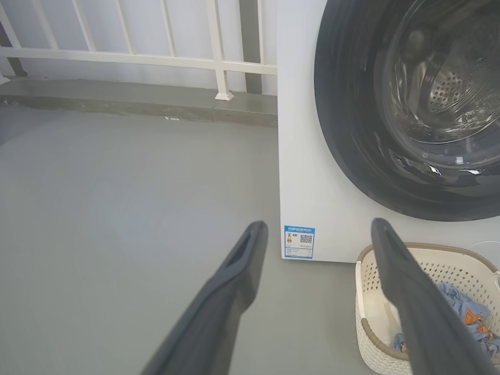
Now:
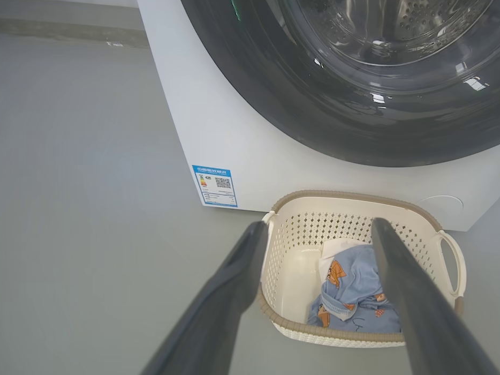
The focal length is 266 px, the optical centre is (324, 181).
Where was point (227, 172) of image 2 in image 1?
[312, 230]
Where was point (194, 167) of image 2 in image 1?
[286, 227]
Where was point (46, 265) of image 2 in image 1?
[157, 320]
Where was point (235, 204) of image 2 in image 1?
[310, 256]
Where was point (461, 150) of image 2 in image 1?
out of view
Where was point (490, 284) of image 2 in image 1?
out of view
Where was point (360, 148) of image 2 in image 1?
[431, 207]
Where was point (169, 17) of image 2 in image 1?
[301, 122]
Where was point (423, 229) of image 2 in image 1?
[480, 270]
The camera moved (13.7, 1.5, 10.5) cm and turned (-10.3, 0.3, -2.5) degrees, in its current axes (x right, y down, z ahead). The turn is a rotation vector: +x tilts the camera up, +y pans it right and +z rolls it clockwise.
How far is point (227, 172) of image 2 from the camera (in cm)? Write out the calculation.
Same point in image 1: (312, 230)
Lens distortion: small
Without the rotation = (312, 230) rotated by (10.3, -0.3, 2.5) degrees = (310, 181)
Disparity in x = 310 - 227 = 83 px
Pixels from centre = 310 - 324 = -14 px
Depth = (focal length * move right - pixels from centre * move ahead) / disparity = (266 * 13.7 - (-14) * 10.5) / 83 = (3644.2 - (-147)) / 83 = 3791.2 / 83 = 45.7 cm
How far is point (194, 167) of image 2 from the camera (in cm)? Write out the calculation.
Same point in image 1: (286, 227)
Lens distortion: small
Without the rotation = (286, 227) rotated by (10.3, -0.3, 2.5) degrees = (284, 177)
Disparity in x = 284 - 194 = 90 px
Pixels from centre = 284 - 324 = -40 px
Depth = (focal length * move right - pixels from centre * move ahead) / disparity = (266 * 13.7 - (-40) * 10.5) / 90 = (3644.2 - (-420)) / 90 = 4064.2 / 90 = 45.2 cm
